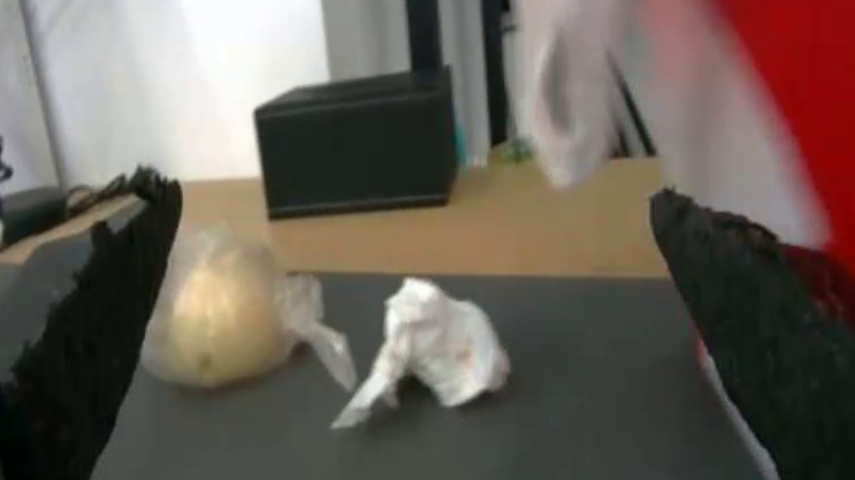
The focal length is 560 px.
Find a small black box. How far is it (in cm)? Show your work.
Pixel: (356, 144)
Edges: (261, 155), (455, 135)
Size in the image = sqrt((455 - 261)^2 + (155 - 135)^2) = 195 px
Physical size ≈ 20.8 cm
Depth = focal length * physical size / size in the image = 560 * 20.8 / 195 = 59.7 cm
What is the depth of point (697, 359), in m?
0.30
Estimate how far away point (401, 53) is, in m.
0.94
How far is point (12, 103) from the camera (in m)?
0.93
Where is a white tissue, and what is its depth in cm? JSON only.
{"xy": [441, 340], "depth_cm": 30.4}
